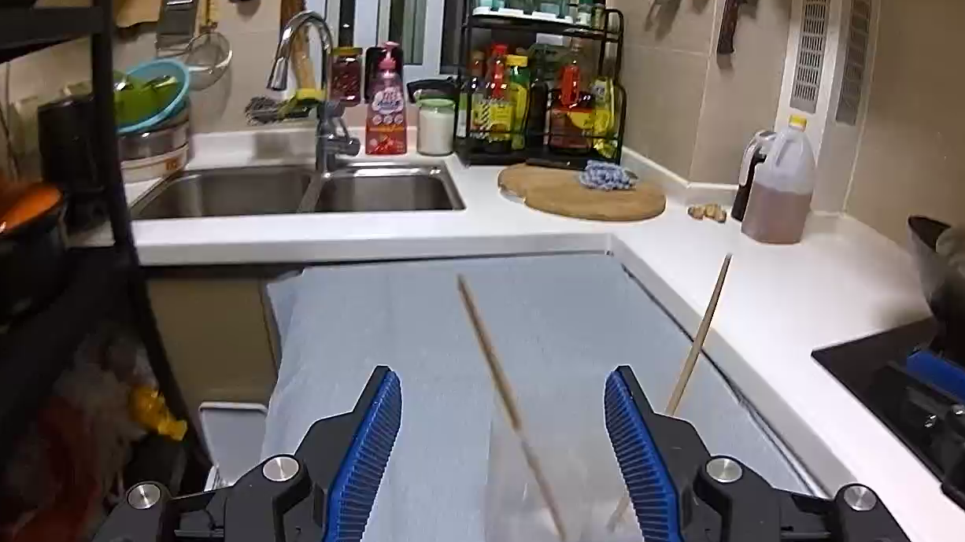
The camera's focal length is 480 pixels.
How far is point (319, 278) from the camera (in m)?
0.68
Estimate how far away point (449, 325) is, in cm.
60.7
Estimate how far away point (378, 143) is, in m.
1.16
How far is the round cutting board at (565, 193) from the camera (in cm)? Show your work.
True size ≈ 33.5 cm
Edges: (498, 183), (664, 208)
Apparent size = √((664 - 498)² + (208 - 183)²) = 168 px
Depth = focal length × true size / apparent size = 480 × 33.5 / 168 = 95.7 cm
